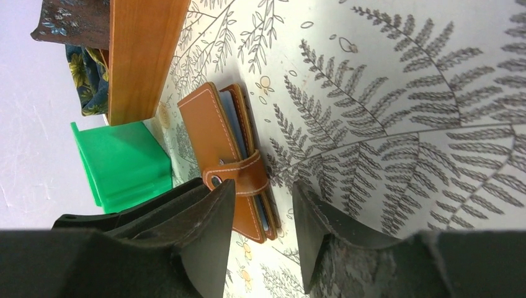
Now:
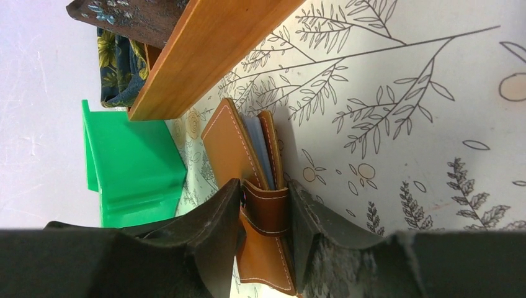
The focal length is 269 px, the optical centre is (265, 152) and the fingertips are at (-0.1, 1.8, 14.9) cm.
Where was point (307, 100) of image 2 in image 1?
[220, 50]
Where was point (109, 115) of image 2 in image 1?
[96, 131]
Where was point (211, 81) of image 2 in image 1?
[162, 69]
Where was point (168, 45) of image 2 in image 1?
[110, 40]
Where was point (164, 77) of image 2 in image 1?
[119, 71]
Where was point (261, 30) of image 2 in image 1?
[177, 9]
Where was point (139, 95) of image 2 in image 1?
[109, 96]
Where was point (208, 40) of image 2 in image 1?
[139, 28]
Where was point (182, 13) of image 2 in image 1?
[110, 8]
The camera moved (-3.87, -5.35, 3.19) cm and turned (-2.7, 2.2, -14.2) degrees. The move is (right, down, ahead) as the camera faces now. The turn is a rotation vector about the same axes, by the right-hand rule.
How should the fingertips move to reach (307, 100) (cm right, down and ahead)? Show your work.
Same point in image 1: (220, 50)
Lens distortion: small
Without the rotation = (220, 50) rotated by (2.7, -2.2, 14.2) degrees = (237, 25)
Shift in y = 25 - 100 = -75 px
Pixels from centre = 25 - 152 = -127 px
Depth = (focal length * move down - pixels from centre * move ahead) / shift = (269 * (-5.35) - (-127) * 3.19) / (-75) = (-1439.15 - (-405.13)) / (-75) = -1034.02 / (-75) = 13.8 cm
Right of the camera = (x - centre x) * depth / focal length = (307 - 265) * 13.8 / 269 = 2.2 cm
Down from the camera = (y - centre y) * depth / focal length = (100 - 152) * 13.8 / 269 = -2.7 cm
Offset = (right, down, depth) - fingertips = (2.2, -2.7, 13.8) - (-0.1, 1.8, 14.9) = (2.3, -4.5, -1.1) cm
Between the fingers? no
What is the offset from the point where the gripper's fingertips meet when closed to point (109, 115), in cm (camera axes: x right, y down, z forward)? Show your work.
Same point in image 1: (96, 131)
Lens distortion: small
Without the rotation = (96, 131) rotated by (2.7, -2.2, 14.2) degrees = (92, 74)
Shift in y = 74 - 115 = -41 px
Pixels from centre = 74 - 152 = -78 px
Depth = (focal length * move down - pixels from centre * move ahead) / shift = (269 * (-5.35) - (-78) * 3.19) / (-41) = (-1439.15 - (-248.82)) / (-41) = -1190.33 / (-41) = 29.0 cm
Right of the camera: about -17.0 cm
Down from the camera: about -4.0 cm
Offset = (right, down, depth) - fingertips = (-17.0, -4.0, 29.0) - (-0.1, 1.8, 14.9) = (-16.9, -5.8, 14.1) cm
Between the fingers? no
